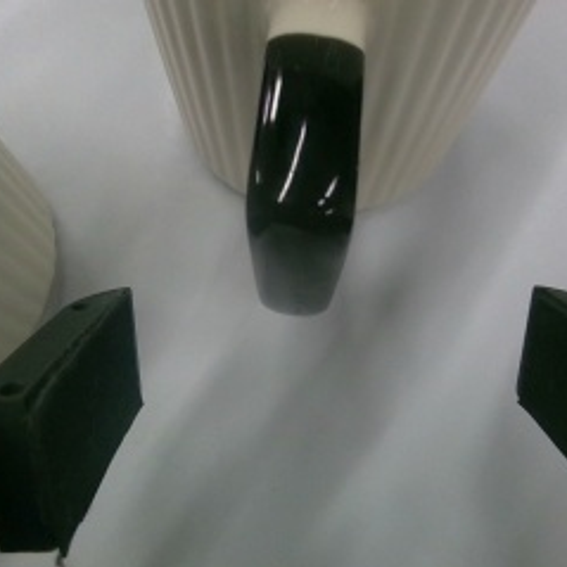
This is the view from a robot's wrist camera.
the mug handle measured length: 4.7 cm.
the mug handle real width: 1.5 cm.
